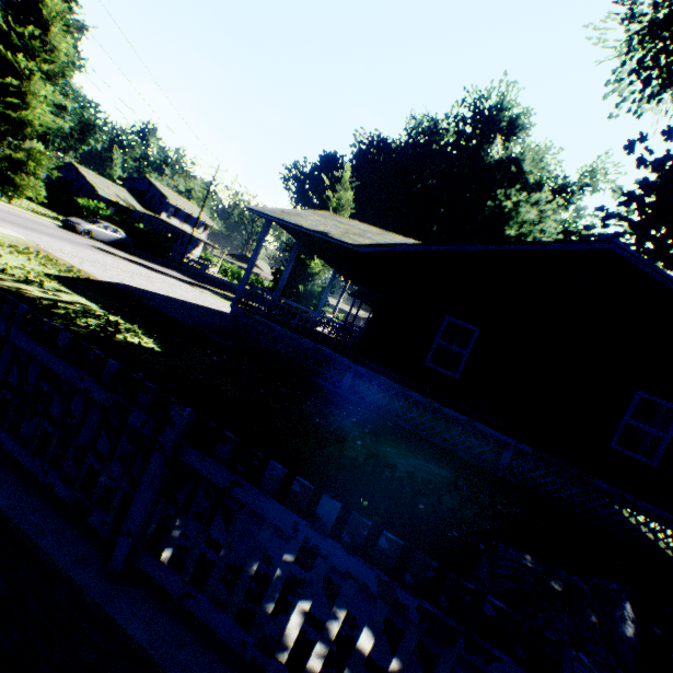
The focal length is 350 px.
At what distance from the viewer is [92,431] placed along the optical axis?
105 inches

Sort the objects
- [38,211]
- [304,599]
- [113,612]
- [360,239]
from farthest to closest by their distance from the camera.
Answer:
[38,211], [360,239], [304,599], [113,612]

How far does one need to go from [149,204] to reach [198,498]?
63494 millimetres

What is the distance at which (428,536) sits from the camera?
5.06 metres

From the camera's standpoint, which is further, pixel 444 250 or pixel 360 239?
pixel 360 239

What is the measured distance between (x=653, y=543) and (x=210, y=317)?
16.4 meters

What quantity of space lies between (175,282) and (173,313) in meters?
11.1

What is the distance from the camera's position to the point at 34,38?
24.6 metres

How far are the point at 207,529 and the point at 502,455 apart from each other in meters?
8.10

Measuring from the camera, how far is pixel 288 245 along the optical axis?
1133 inches

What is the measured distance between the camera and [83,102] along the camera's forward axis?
38549mm

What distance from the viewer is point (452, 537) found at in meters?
5.19

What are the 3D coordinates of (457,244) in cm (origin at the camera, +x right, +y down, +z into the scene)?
(343, -260, 985)

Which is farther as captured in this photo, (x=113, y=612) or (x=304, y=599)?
(x=304, y=599)

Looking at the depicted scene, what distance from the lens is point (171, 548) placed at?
4.11 metres

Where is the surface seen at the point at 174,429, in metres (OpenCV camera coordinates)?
(-1.07, 0.61, 2.32)

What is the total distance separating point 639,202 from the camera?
41.0ft

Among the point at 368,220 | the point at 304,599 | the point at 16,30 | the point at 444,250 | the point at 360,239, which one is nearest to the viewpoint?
the point at 304,599

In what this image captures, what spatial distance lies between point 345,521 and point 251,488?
143 inches

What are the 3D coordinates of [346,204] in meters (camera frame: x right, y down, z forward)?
(0.85, -10.97, 28.94)

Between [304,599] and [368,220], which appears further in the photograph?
[368,220]

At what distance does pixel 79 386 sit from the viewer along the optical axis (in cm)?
268

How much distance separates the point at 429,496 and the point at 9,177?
36.6 metres
